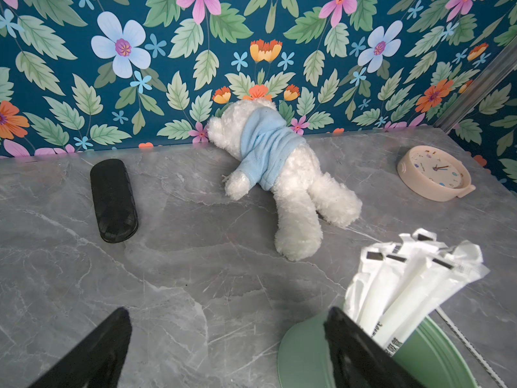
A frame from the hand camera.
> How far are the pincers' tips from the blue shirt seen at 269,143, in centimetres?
30.8 centimetres
